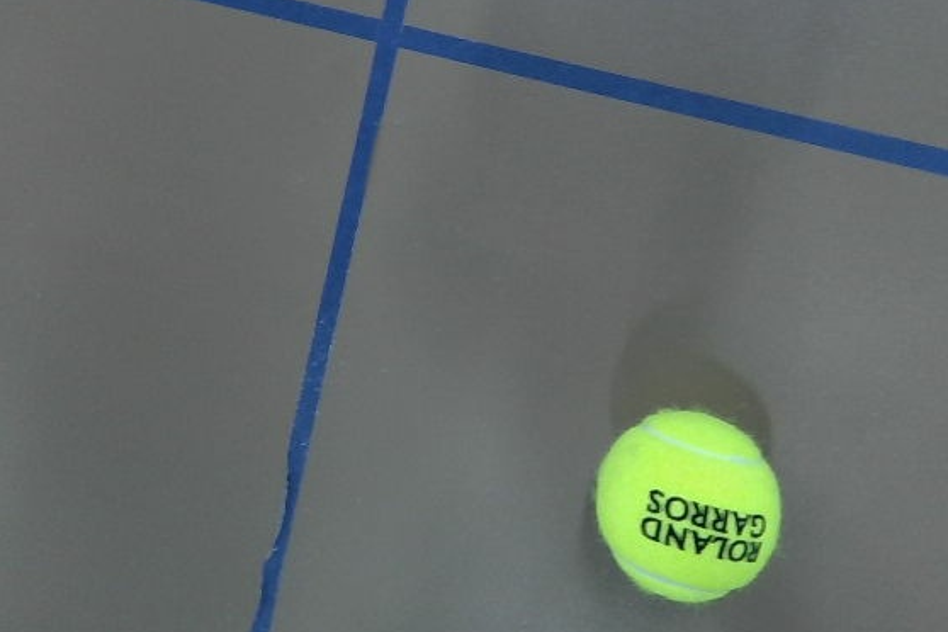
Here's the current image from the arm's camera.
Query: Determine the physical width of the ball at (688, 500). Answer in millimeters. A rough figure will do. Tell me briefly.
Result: Just about 66mm.
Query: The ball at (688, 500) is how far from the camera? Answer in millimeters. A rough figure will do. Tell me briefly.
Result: Maybe 273mm.
